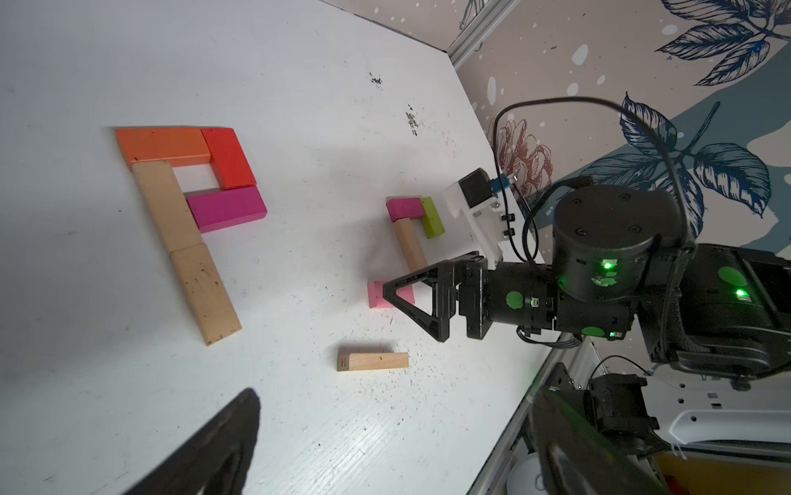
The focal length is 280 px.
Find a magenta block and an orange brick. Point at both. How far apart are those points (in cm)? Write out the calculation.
Magenta block: pixel (232, 207), depth ≈ 25.7 cm
Orange brick: pixel (177, 145), depth ≈ 24.6 cm
Offset across the image ≈ 6.5 cm
Depth offset = 25.7 − 24.6 = 1.1 cm
Distance = √(offset across the image² + depth offset²) = √(6.5² + 1.1²) = 6.6 cm
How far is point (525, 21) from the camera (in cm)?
65.7
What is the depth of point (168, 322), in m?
0.214
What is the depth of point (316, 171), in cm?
35.0
